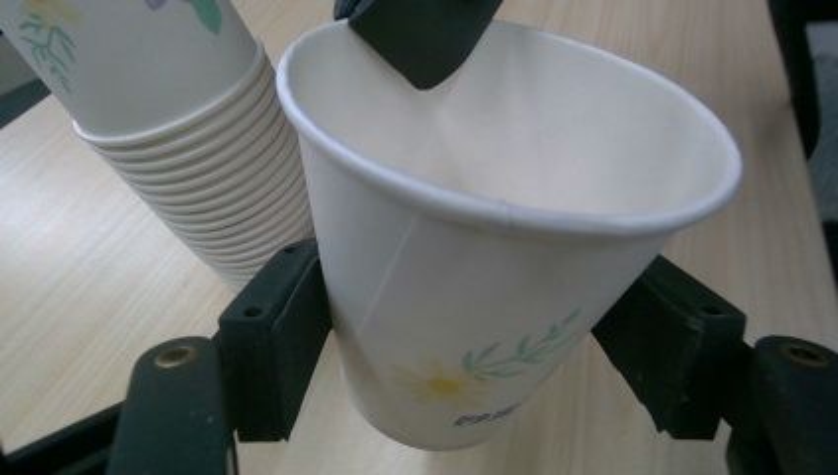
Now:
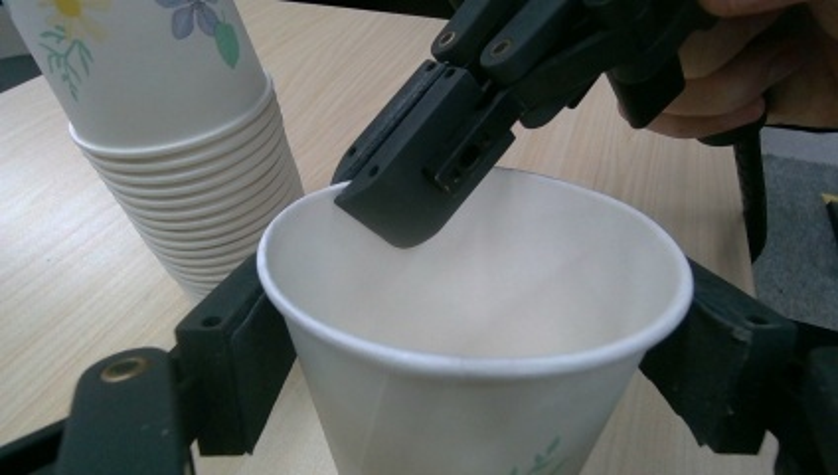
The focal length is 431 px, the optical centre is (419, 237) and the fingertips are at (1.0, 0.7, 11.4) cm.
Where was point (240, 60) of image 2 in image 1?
[223, 25]
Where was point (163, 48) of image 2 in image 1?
[141, 21]
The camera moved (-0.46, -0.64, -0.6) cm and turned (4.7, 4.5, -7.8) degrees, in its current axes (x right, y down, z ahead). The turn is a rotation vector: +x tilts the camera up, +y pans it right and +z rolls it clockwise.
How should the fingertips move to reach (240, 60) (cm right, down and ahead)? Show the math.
In image 1: (223, 25)
Lens distortion: small
With the camera's turn undone = (223, 25) rotated by (-4.7, -4.5, 7.8) degrees = (218, 34)
Parallax in y = 34 - 60 = -26 px
Pixels from centre = 34 - 237 = -203 px
Depth = (focal length × move down - pixels from centre × move ahead) / parallax = (431 × (-0.64) - (-203) × (-0.6)) / (-26) = (-275.84 - 121.8) / (-26) = -397.64 / (-26) = 15.3 cm
Right of the camera = (x - centre x) × depth / focal length = (240 - 419) × 15.3 / 431 = -6.4 cm
Down from the camera = (y - centre y) × depth / focal length = (60 - 237) × 15.3 / 431 = -6.3 cm
From the fingertips = (right, down, depth) - fingertips = (-6.4, -6.3, 15.3) - (1.0, 0.7, 11.4) = (-7.4, -7.0, 3.9) cm
Between the fingers? no
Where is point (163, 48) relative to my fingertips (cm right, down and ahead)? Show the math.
In image 1: (141, 21)
Lens distortion: small
With the camera's turn undone = (141, 21) rotated by (-4.7, -4.5, 7.8) degrees = (134, 16)
Parallax in y = 16 - 48 = -32 px
Pixels from centre = 16 - 237 = -221 px
Depth = (focal length × move down - pixels from centre × move ahead) / parallax = (431 × (-0.64) - (-221) × (-0.6)) / (-32) = (-275.84 - 132.6) / (-32) = -408.44 / (-32) = 12.8 cm
Right of the camera = (x - centre x) × depth / focal length = (163 - 419) × 12.8 / 431 = -7.6 cm
Down from the camera = (y - centre y) × depth / focal length = (48 - 237) × 12.8 / 431 = -5.6 cm
From the fingertips = (right, down, depth) - fingertips = (-7.6, -5.6, 12.8) - (1.0, 0.7, 11.4) = (-8.6, -6.3, 1.4) cm
Between the fingers? no
